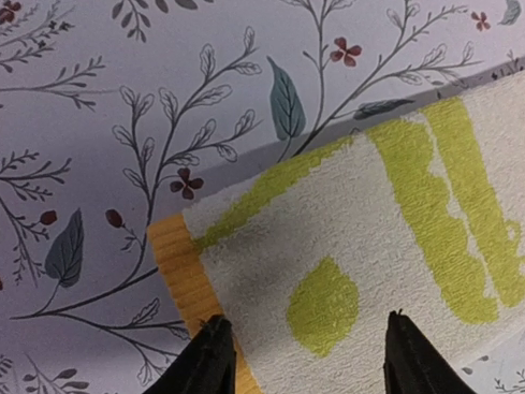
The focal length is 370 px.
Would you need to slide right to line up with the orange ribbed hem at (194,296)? No
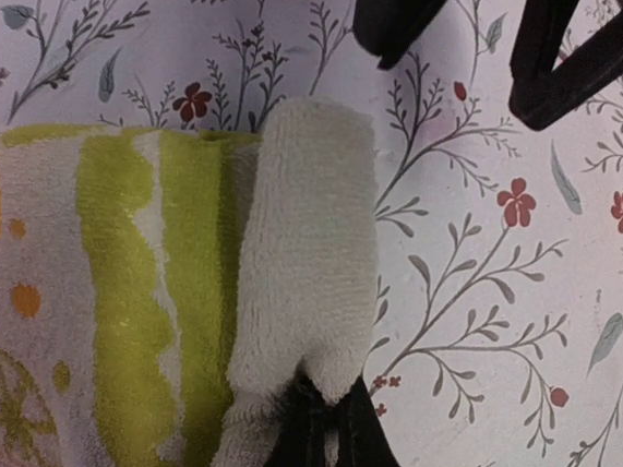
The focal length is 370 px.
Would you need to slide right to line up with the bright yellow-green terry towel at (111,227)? No
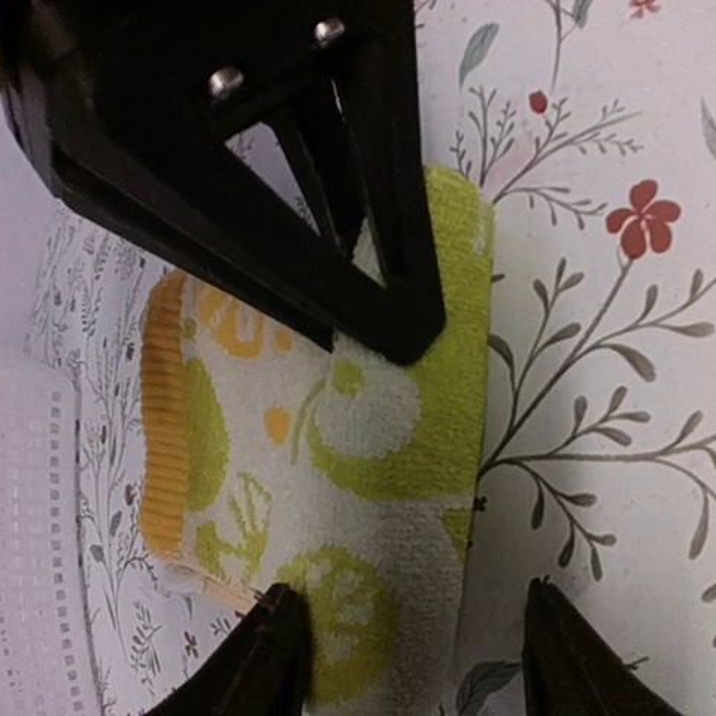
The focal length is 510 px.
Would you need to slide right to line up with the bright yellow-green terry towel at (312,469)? No
